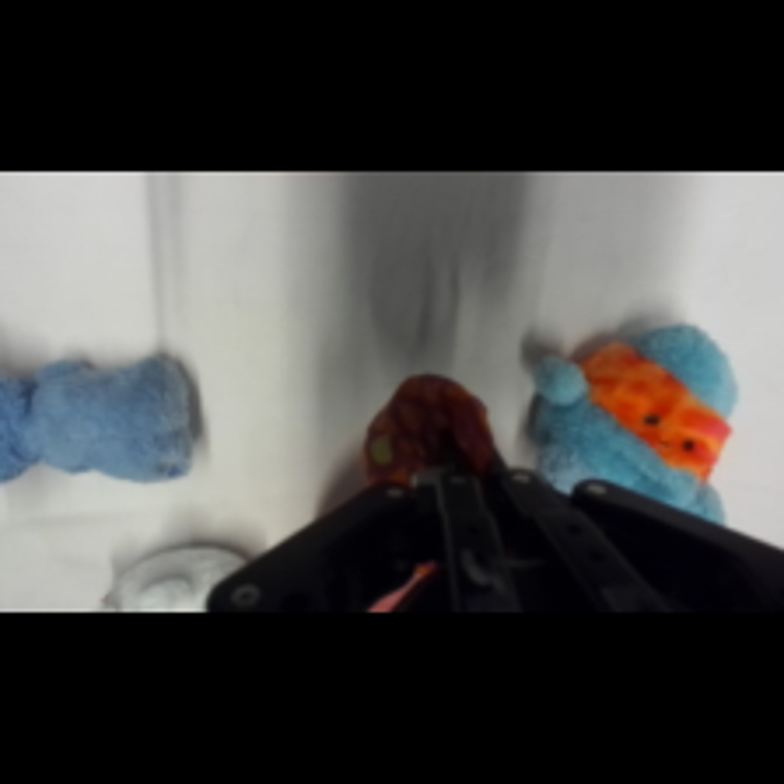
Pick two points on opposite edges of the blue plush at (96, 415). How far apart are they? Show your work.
Physical size: about 5.8 cm
Edge pixels: (96, 372), (96, 470)
Size in pixels = 470 - 372 = 98 px
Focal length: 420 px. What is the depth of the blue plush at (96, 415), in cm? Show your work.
Distance from the camera = focal length * physical size / size in pixels = 420 * 5.8 / 98 = 24.9 cm
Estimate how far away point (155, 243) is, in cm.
26.5
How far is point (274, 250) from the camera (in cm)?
26.9
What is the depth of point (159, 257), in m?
0.267
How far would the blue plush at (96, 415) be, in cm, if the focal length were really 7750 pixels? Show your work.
Distance from the camera = focal length * physical size / size in pixels = 7750 * 5.8 / 98 = 458.7 cm
